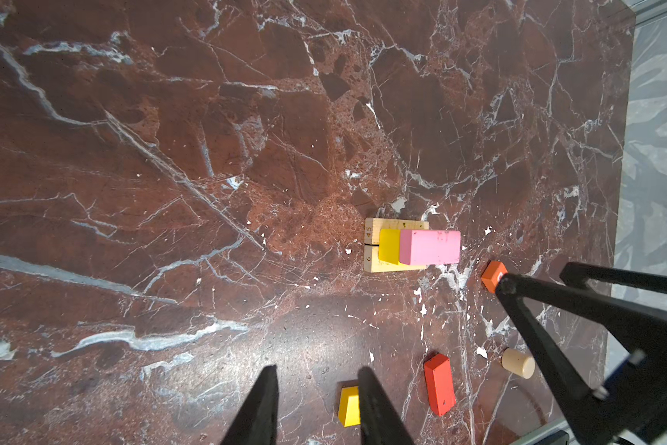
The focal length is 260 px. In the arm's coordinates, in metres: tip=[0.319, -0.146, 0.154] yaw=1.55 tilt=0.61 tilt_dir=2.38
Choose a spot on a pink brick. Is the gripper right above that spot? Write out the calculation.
Pink brick: pixel (425, 248)
Going straight down, the gripper lands at: (246, 292)
Gap right in the image ≈ 0.141 m
Gap up in the image ≈ 0.034 m
Image right, in the arm's axes = (cos(yaw), sin(yaw)) = (cos(1.55), sin(1.55)) = (0.021, 1.000)
Image up, in the arm's axes = (-sin(yaw), cos(yaw)) = (-1.000, 0.021)
Move = gap right × image right + gap up × image up = 0.141 × (0.021, 1.000) + 0.034 × (-1.000, 0.021) = (-0.031, 0.142) m
Target = tip + move = (0.319, -0.146) + (-0.031, 0.142) = (0.288, -0.004) m
Length of the move = √((-0.031)² + 0.142²) = 0.145 m
Lined up (within 0.02 m)? 0.145 ≥ 0.02, so no
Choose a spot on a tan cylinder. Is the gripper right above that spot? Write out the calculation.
Tan cylinder: pixel (519, 363)
Going straight down, the gripper lands at: (246, 292)
Gap right in the image ≈ 0.368 m
Gap up in the image ≈ -0.129 m
Image right, in the arm's axes = (cos(yaw), sin(yaw)) = (cos(1.55), sin(1.55)) = (0.021, 1.000)
Image up, in the arm's axes = (-sin(yaw), cos(yaw)) = (-1.000, 0.021)
Move = gap right × image right + gap up × image up = 0.368 × (0.021, 1.000) + (-0.129) × (-1.000, 0.021) = (0.137, 0.365) m
Target = tip + move = (0.319, -0.146) + (0.137, 0.365) = (0.456, 0.219) m
Length of the move = √(0.137² + 0.365²) = 0.390 m
Lined up (within 0.02 m)? 0.390 ≥ 0.02, so no
